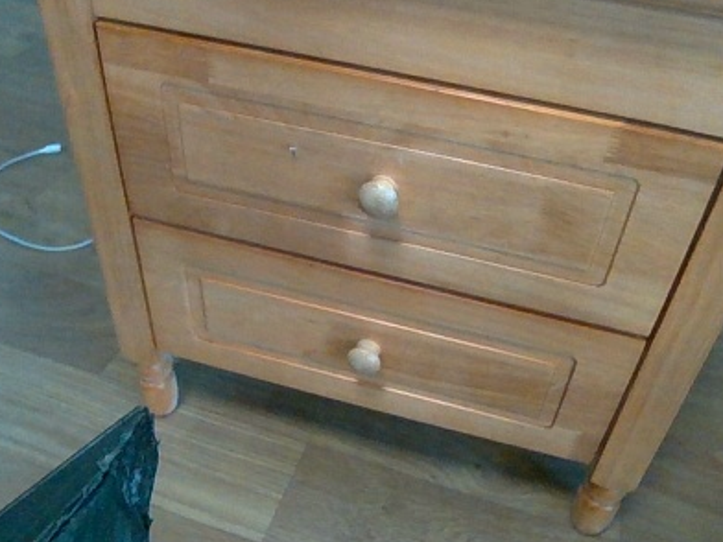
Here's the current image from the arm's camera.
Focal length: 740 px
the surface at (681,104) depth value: 37.0 centimetres
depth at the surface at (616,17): 35.1 centimetres
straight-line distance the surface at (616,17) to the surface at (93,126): 33.7 centimetres
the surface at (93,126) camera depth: 49.5 centimetres
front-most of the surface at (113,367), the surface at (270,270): The surface at (270,270)
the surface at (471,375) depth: 54.9 centimetres
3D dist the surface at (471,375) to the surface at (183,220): 23.9 centimetres
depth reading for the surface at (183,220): 52.8 centimetres
